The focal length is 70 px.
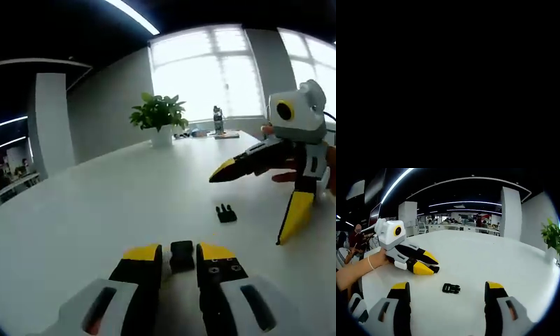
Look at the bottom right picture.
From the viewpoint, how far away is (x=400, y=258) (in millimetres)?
150

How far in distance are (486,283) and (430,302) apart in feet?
0.326

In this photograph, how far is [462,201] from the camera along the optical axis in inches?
152.84

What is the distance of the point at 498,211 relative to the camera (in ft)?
12.089

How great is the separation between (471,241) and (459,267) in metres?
0.329

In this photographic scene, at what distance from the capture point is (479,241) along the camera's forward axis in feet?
1.778

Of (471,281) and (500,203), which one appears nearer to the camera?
(471,281)

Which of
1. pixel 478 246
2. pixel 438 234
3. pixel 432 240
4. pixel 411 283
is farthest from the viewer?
pixel 438 234

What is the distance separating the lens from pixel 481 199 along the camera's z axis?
3.217 meters

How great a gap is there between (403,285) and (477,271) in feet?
0.601

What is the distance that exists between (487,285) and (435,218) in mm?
6108

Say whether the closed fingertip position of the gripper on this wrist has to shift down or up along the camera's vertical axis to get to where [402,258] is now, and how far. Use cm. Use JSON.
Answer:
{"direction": "up", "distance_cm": 3.9}

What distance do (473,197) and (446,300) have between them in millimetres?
4783

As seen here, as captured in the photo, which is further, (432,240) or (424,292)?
(432,240)

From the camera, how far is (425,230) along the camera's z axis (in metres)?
3.113

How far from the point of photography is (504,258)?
26.2cm

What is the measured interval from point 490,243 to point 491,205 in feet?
16.291

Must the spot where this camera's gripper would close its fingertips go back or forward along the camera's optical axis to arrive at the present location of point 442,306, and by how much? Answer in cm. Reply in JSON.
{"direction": "back", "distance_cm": 2.7}

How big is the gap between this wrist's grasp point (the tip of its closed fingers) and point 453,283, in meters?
0.032

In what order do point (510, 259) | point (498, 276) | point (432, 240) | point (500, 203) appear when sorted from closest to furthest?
point (498, 276) < point (510, 259) < point (432, 240) < point (500, 203)

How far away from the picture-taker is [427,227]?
10.481 ft

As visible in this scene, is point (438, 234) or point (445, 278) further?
point (438, 234)

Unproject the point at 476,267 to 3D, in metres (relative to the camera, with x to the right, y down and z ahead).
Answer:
(0.089, 0.048, 0.213)

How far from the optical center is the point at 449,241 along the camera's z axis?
18.70 inches

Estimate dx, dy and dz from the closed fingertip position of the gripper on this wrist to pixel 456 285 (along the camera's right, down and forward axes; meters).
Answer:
(0.008, 0.016, 0.016)

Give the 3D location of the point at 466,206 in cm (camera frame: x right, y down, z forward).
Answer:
(138.1, -334.3, 462.2)

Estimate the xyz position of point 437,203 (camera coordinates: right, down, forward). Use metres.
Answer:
(-0.708, -3.478, 4.435)
